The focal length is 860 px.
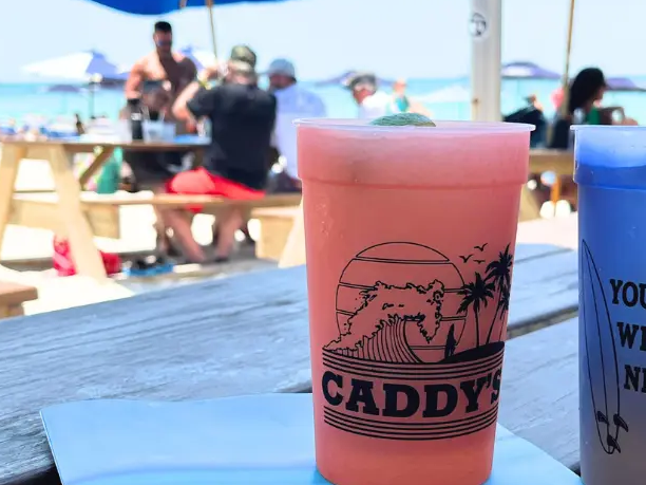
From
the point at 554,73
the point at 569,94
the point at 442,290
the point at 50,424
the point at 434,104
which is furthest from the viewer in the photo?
the point at 554,73

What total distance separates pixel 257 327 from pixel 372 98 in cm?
589

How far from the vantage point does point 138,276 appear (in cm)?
440

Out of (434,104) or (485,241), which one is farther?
(434,104)

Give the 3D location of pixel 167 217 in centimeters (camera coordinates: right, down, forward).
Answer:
(-87, -14, 490)

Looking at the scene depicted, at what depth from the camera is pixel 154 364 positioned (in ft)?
2.57

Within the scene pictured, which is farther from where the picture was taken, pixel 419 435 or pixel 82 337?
pixel 82 337

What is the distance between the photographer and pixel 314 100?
19.0ft

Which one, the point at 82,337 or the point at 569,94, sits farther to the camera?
the point at 569,94

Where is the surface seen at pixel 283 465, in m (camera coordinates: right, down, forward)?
(-0.02, 0.14, 0.54)

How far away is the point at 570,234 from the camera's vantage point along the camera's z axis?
5.11 feet

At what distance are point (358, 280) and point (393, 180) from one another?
0.20 feet

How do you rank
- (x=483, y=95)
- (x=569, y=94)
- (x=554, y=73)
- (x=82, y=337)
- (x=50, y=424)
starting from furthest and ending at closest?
(x=554, y=73) > (x=569, y=94) > (x=483, y=95) > (x=82, y=337) > (x=50, y=424)

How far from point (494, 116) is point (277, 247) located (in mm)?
1736

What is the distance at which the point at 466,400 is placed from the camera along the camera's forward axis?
1.61ft

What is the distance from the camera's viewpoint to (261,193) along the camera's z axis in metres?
4.71

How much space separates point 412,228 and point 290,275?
73 cm

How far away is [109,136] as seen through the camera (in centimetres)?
505

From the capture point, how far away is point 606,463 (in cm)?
49

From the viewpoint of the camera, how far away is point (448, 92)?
12778 millimetres

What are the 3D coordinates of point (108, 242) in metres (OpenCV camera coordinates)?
(-1.47, 0.00, 6.00)

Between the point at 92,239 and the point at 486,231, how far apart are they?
4.01 metres

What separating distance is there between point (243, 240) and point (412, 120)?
17.0 feet
